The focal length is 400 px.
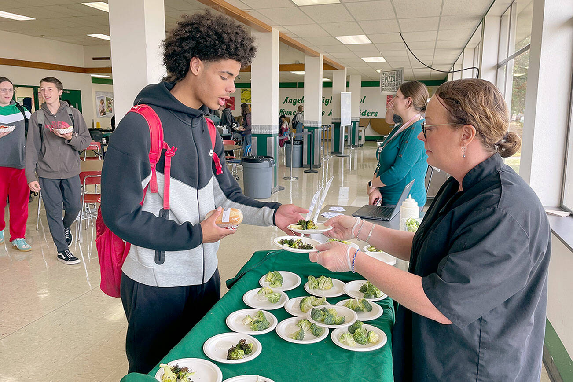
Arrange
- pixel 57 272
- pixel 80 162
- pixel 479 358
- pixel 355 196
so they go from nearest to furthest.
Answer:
pixel 479 358 → pixel 57 272 → pixel 80 162 → pixel 355 196

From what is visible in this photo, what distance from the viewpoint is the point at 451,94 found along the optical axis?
1219 mm

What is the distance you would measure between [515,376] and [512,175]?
0.57m

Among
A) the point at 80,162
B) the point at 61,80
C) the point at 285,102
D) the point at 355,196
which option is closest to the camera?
the point at 80,162

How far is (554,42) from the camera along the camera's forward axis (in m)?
3.06

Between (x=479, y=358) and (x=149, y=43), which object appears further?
(x=149, y=43)

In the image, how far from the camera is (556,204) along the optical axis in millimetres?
3234

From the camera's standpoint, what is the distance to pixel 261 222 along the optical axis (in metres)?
1.84

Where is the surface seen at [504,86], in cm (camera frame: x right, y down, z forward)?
(329, -159, 612)

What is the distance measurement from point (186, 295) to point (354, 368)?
698mm

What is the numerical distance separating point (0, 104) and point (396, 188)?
4132mm

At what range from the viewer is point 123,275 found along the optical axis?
1.55 meters

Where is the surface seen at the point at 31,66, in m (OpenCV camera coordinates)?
(-6.90, -3.38, 10.98)

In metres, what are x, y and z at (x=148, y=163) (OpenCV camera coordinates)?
(-0.46, -0.09, 1.34)

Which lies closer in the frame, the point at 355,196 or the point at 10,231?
the point at 10,231

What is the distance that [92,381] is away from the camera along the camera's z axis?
2354 millimetres

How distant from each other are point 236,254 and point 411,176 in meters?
2.21

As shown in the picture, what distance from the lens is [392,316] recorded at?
5.04 ft

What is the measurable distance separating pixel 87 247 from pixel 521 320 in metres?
4.61

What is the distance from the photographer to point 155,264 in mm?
1442

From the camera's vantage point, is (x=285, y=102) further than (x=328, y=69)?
Yes

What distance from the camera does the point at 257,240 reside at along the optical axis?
16.3 ft

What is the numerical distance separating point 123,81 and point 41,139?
40.3 inches
